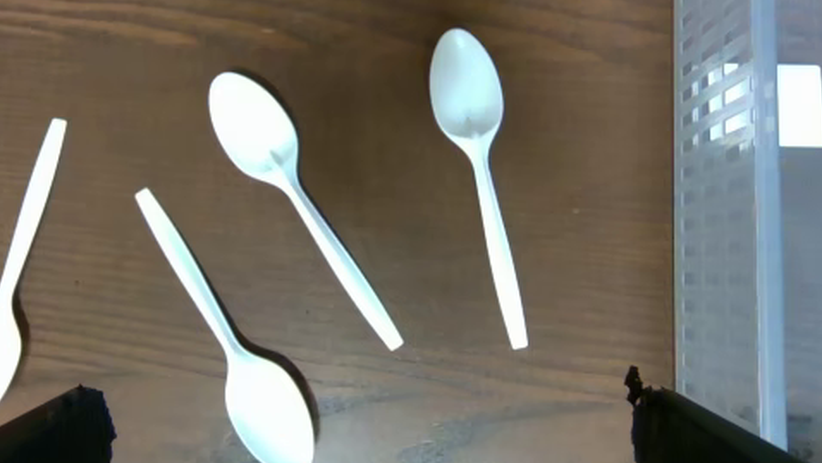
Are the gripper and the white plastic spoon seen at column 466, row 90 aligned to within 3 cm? No.
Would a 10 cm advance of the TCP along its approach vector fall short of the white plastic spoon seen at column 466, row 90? Yes.
